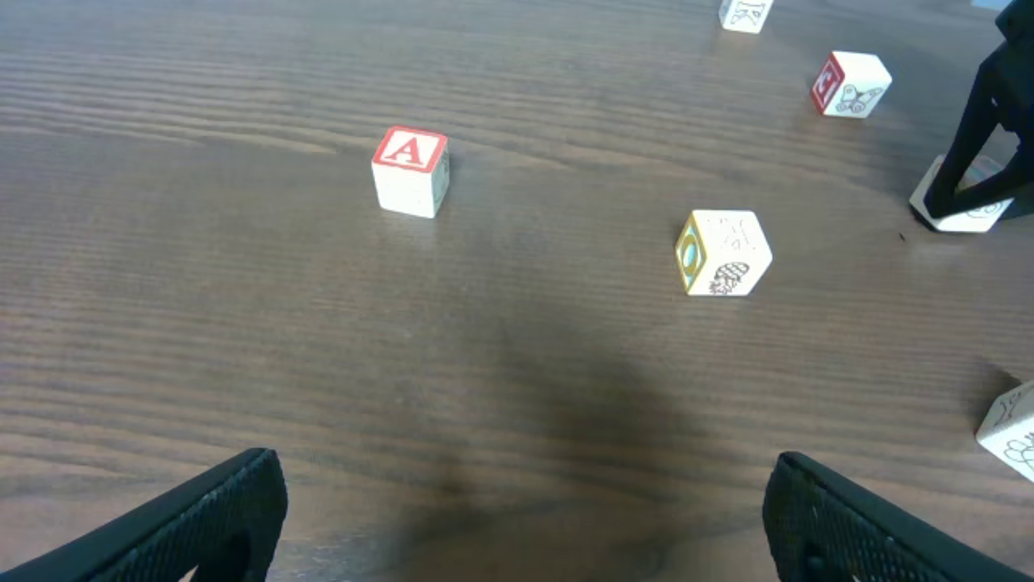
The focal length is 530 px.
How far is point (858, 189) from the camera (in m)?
0.307
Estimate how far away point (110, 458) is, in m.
0.192
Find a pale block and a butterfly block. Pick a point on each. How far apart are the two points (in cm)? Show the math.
Pale block: pixel (411, 159), depth ≈ 25.1 cm
Butterfly block: pixel (722, 256), depth ≈ 23.0 cm
Gap in the image plane ≈ 14.9 cm
Depth gap = 25.1 - 23.0 = 2.1 cm
Straight-line distance = sqrt(gap in the image plane^2 + depth gap^2) = sqrt(14.9^2 + 2.1^2) = 15.0 cm
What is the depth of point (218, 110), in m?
0.310
